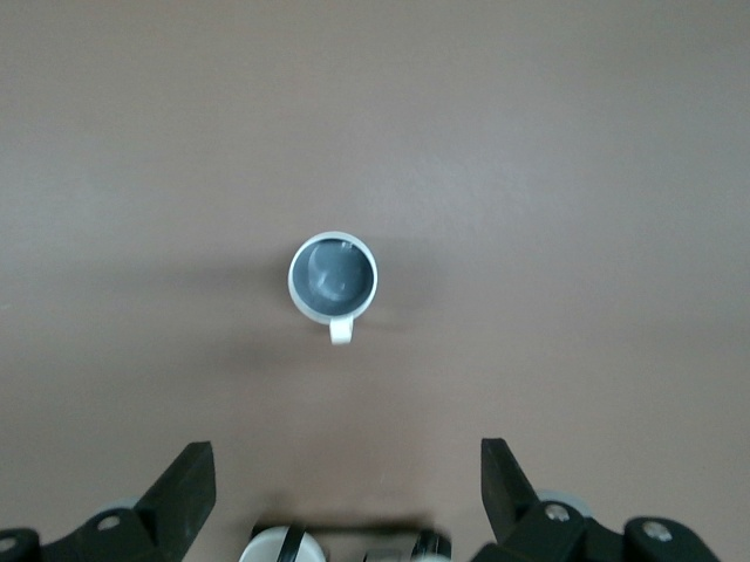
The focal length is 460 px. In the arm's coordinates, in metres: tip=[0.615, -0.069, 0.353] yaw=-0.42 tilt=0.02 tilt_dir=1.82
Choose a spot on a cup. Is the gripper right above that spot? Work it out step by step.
Cup: at (335, 276)
Spot straight below the gripper: (368, 303)
Error right in the picture ≈ -0.036 m
Error up in the picture ≈ 0.031 m
Picture right, in the arm's axes = (cos(yaw), sin(yaw)) = (cos(-0.42), sin(-0.42)) = (0.913, -0.408)
Picture up, in the arm's axes = (-sin(yaw), cos(yaw)) = (0.408, 0.913)
Move = error right · picture right + error up · picture up = -0.036 · (0.913, -0.408) + 0.031 · (0.408, 0.913) = (-0.020, 0.043) m
New position = tip + move = (0.615, -0.069) + (-0.020, 0.043) = (0.595, -0.026) m
Length of the move = √((-0.020)² + 0.043²) = 0.047 m
Lined up (within 0.02 m)? 0.047 ≥ 0.02, so no
